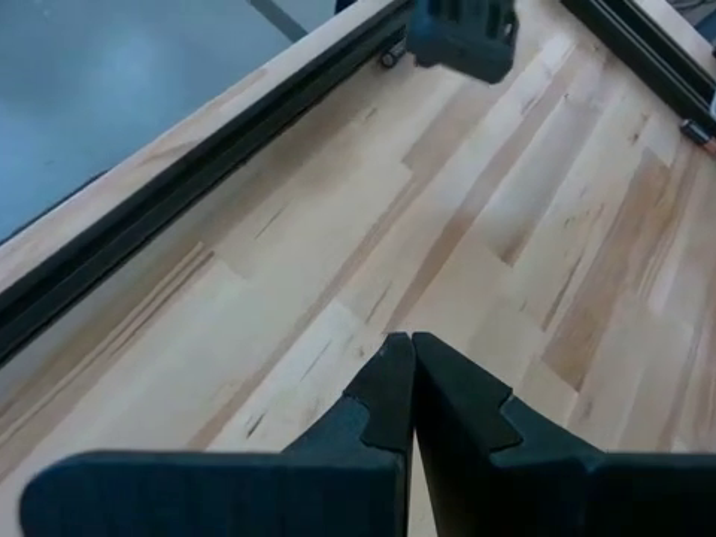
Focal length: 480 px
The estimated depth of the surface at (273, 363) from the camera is 26.8 centimeters.
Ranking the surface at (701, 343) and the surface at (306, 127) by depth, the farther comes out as the surface at (701, 343).
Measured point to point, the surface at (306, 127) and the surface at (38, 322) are 19.7 centimeters apart.
